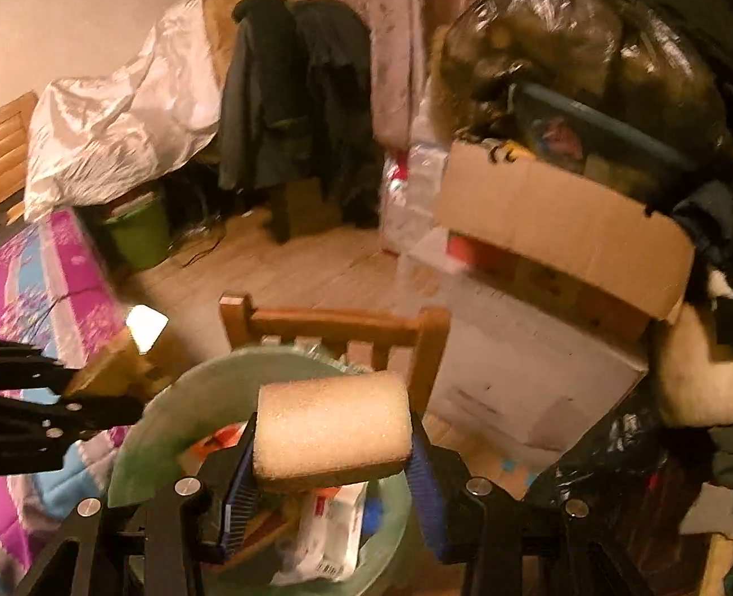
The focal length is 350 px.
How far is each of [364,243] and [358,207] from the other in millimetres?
202

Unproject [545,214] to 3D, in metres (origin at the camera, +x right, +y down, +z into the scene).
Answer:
(0.239, -0.114, 0.407)

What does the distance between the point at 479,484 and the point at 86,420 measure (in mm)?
184

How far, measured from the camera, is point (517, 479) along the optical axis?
718mm

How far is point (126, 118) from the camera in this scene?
1045 mm

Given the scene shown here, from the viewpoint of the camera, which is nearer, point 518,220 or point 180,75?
point 518,220

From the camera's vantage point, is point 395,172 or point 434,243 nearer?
point 434,243

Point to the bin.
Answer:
[154,427]

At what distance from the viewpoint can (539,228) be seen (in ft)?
1.360

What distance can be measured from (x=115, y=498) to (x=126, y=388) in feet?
0.393

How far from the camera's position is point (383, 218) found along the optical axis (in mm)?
1344

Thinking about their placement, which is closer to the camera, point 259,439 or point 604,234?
point 259,439

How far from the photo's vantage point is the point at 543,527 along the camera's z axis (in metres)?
0.061

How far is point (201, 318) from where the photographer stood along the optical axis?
1118mm

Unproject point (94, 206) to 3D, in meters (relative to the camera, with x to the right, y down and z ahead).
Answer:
(-1.072, -0.406, 1.041)

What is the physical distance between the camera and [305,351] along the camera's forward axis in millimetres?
316

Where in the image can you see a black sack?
[588,33]

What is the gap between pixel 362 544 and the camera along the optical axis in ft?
0.886

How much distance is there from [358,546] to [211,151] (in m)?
1.518

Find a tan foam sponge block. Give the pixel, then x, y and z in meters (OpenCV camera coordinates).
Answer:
[332,427], at (-0.010, 0.040, 0.101)
